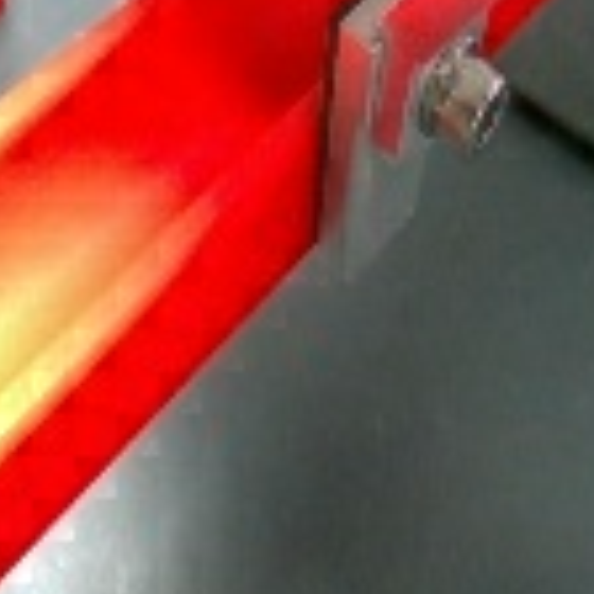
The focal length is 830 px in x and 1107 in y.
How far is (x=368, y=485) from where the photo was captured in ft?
0.726

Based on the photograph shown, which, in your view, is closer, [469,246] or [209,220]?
[209,220]

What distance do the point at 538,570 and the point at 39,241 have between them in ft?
0.477

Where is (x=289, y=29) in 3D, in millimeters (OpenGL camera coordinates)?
(-2, 37, -151)

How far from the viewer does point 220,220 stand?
0.407ft

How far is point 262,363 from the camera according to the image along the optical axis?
0.236 m

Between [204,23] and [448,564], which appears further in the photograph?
[448,564]

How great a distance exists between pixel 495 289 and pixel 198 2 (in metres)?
0.133

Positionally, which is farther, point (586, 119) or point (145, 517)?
point (586, 119)

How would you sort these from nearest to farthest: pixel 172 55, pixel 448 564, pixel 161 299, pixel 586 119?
pixel 161 299
pixel 172 55
pixel 448 564
pixel 586 119

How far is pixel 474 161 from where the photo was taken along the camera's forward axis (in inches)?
10.70

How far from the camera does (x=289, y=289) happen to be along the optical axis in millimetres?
248

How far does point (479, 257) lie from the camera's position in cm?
25.5

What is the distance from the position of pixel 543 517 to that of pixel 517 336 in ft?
0.136

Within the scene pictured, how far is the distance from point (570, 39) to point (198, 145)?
17.2 centimetres

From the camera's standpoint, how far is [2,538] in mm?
113

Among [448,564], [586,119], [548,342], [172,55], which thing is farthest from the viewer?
[586,119]

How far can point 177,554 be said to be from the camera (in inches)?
8.30

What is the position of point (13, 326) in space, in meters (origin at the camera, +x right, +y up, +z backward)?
(-0.041, -0.003, -0.117)

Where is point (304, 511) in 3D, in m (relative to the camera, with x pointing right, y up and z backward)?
(0.002, -0.042, -0.217)

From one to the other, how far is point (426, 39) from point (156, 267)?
4.7 cm

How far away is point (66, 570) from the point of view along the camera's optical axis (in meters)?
0.208

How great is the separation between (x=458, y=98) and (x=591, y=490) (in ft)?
0.410
